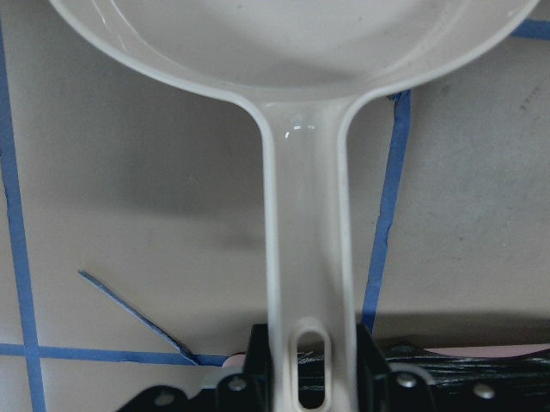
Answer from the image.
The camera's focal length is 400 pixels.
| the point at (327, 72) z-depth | 19cm. |
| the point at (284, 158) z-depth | 15cm. |
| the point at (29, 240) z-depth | 26cm. |
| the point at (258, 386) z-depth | 11cm. |
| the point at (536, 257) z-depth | 27cm. |
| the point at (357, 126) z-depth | 24cm. |
